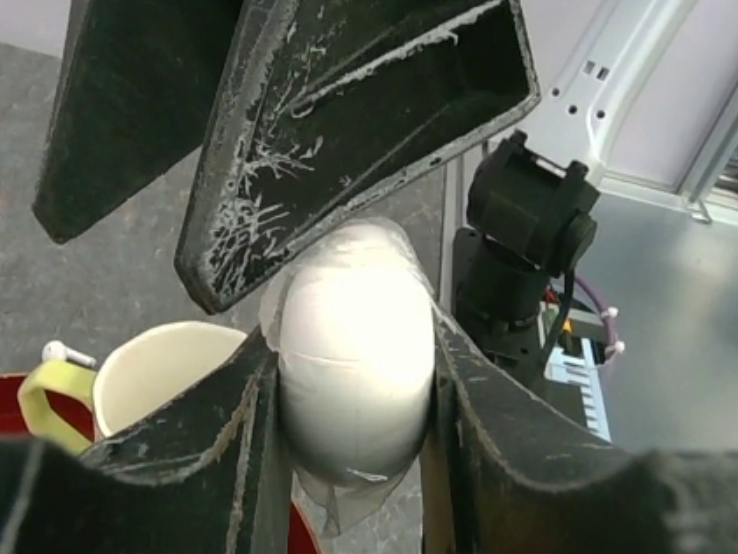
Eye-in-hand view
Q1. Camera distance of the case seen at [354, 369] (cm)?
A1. I'd say 9.6 centimeters.

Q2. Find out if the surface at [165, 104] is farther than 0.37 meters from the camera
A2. Nope.

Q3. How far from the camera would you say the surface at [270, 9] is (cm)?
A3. 11.2 centimeters or so.

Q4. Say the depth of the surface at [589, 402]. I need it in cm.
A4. 51.3 centimeters, roughly.

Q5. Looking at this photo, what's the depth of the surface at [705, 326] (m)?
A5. Depth: 0.619 meters.

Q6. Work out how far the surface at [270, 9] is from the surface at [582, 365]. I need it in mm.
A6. I'd say 483 millimeters.

